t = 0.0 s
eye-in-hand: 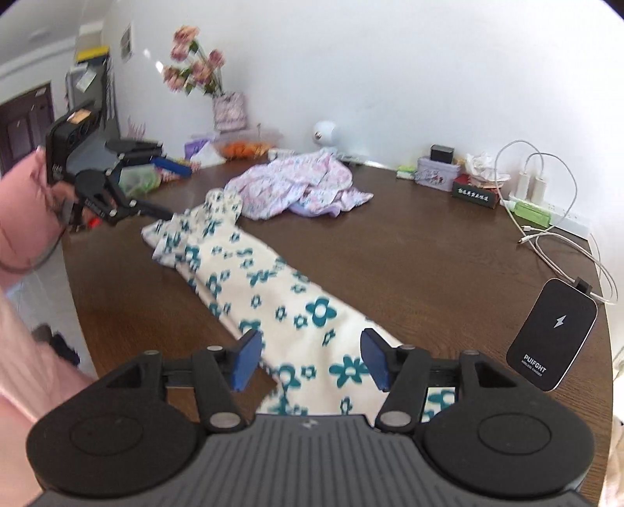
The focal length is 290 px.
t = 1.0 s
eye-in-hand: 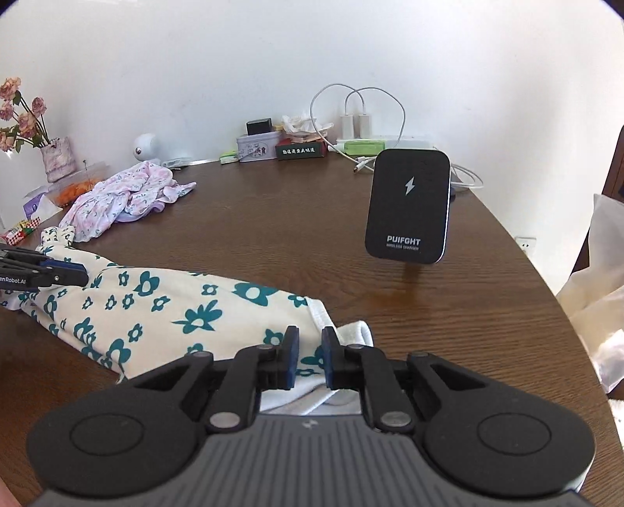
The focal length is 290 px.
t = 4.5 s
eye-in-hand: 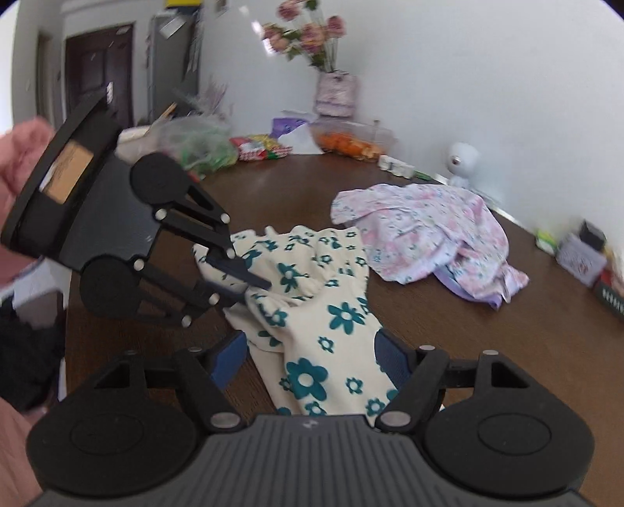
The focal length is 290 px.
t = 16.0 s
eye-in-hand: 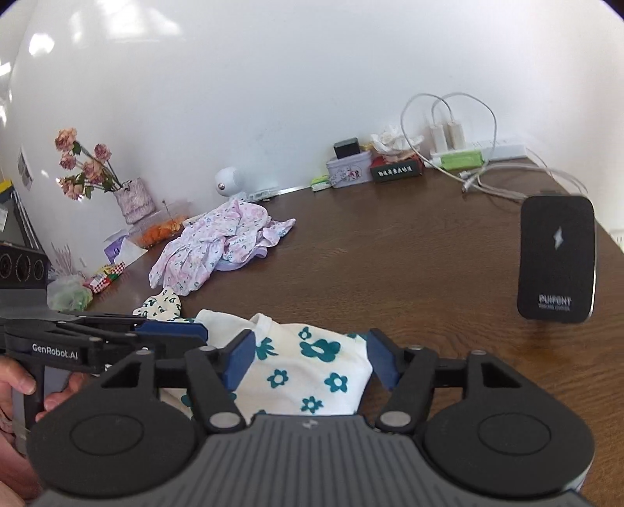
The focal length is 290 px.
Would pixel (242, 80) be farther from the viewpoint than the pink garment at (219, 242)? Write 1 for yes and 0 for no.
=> 1
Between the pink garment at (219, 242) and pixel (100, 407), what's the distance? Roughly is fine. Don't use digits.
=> Forty-seven centimetres.
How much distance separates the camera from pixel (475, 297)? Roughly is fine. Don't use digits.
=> Twenty-three centimetres.
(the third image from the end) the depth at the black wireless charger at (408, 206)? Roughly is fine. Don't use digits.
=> Twenty-one centimetres.
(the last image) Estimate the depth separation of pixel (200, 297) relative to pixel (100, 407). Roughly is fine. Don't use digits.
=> Thirty-eight centimetres.
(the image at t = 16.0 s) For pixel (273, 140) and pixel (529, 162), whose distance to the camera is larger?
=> Pixel (273, 140).
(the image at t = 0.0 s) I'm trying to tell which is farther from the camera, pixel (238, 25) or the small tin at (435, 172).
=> Pixel (238, 25).
